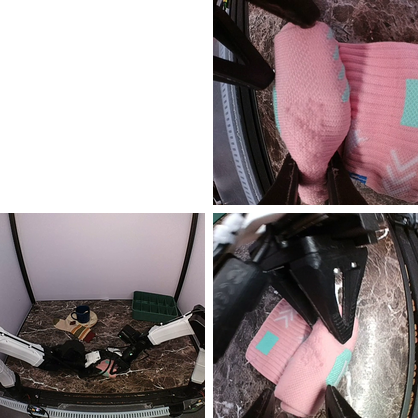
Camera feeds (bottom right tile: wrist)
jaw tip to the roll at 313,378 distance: 15 mm.
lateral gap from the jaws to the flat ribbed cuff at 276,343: Left by 22 mm.
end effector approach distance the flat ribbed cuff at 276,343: 55 mm.
